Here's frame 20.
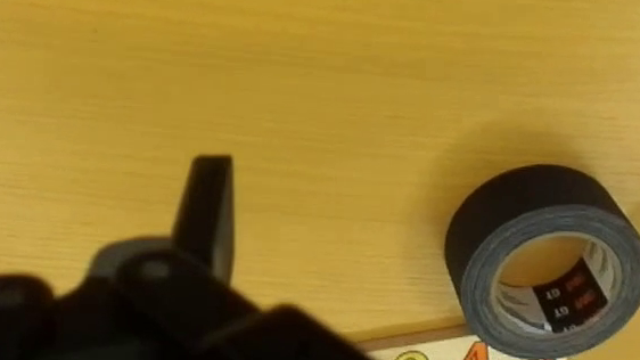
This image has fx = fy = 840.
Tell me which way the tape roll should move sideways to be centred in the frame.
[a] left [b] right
[a] left
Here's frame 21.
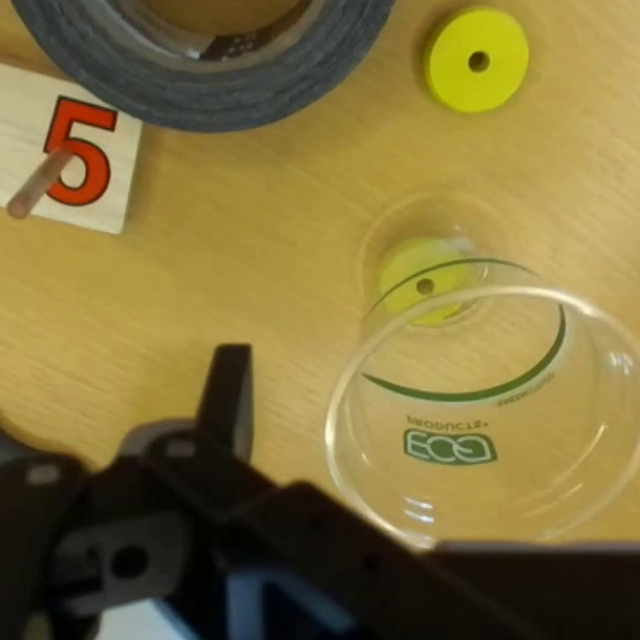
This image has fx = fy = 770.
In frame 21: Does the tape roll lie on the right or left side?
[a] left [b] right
[a] left
